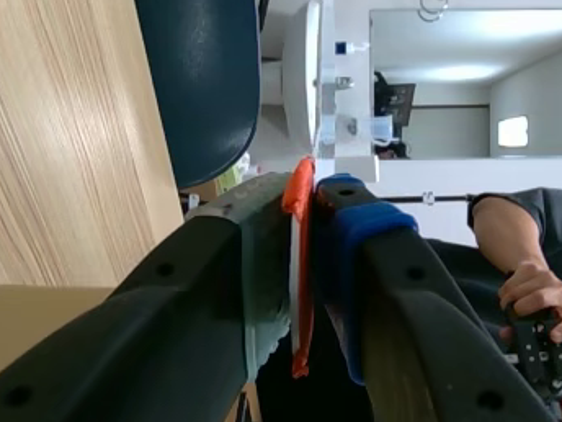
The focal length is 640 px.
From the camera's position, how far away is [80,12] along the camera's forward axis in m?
0.40

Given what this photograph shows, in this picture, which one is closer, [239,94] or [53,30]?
[53,30]

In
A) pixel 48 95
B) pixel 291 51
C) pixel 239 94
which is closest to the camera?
pixel 48 95

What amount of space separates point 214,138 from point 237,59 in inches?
2.94

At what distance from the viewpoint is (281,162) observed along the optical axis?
249.5cm

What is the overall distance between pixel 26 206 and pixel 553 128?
8.898ft

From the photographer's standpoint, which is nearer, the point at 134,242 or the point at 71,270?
the point at 71,270

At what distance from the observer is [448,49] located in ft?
8.82

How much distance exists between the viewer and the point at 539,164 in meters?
2.52

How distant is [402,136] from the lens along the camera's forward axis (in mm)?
2811

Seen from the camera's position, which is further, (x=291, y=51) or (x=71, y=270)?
(x=291, y=51)

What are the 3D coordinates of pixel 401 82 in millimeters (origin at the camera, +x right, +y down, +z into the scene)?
(544, -582, 2842)

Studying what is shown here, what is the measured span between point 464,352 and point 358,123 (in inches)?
98.43

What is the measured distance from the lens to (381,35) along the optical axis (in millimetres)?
2652

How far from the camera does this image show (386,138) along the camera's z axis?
8.502 feet

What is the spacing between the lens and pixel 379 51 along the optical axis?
2.74 metres

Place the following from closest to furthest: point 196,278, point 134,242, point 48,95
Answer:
point 196,278 → point 48,95 → point 134,242

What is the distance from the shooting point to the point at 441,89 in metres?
2.80

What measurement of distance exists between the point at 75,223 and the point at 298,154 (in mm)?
2057

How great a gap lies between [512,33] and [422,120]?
542 millimetres

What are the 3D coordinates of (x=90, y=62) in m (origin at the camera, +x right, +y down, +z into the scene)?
(-0.116, -0.091, 0.409)

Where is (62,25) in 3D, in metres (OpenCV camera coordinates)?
(-0.122, -0.105, 0.374)

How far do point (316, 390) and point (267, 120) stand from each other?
155.0 centimetres
